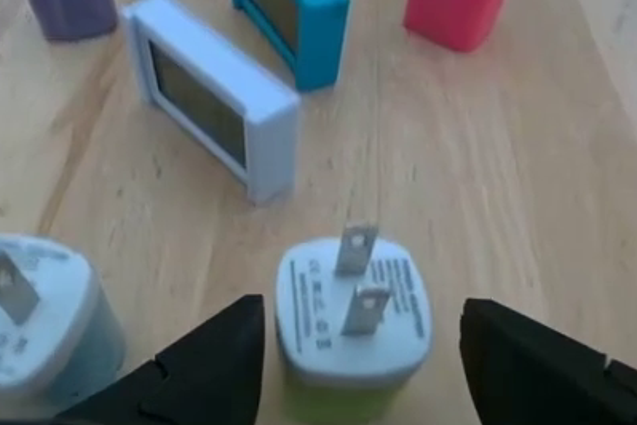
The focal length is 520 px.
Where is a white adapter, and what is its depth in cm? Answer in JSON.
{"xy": [8, 329], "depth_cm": 9.2}
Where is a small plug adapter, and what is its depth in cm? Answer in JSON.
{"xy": [363, 350], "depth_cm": 9.6}
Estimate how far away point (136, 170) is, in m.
0.16
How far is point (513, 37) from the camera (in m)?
0.22
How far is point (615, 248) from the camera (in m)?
0.16
